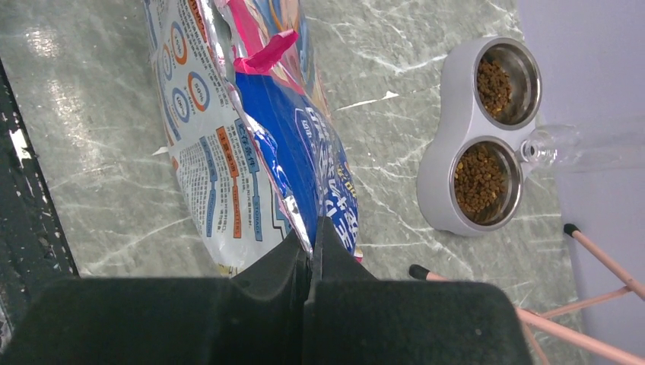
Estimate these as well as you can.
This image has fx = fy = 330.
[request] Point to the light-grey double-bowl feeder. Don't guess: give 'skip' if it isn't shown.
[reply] 436,179
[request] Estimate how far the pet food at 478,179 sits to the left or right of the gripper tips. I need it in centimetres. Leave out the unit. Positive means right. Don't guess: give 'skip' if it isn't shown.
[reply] 22.3
